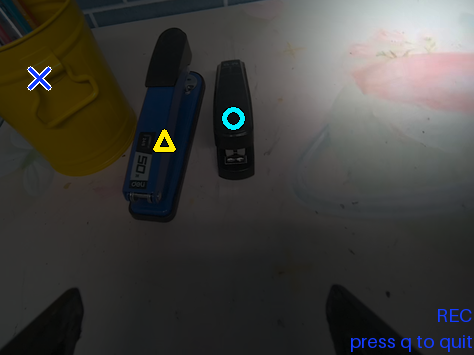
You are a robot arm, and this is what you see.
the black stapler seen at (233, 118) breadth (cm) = 3
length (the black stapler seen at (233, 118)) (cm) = 11
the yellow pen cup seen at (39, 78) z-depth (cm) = 15
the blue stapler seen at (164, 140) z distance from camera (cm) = 18
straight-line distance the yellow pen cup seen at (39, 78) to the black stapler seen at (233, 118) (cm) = 12
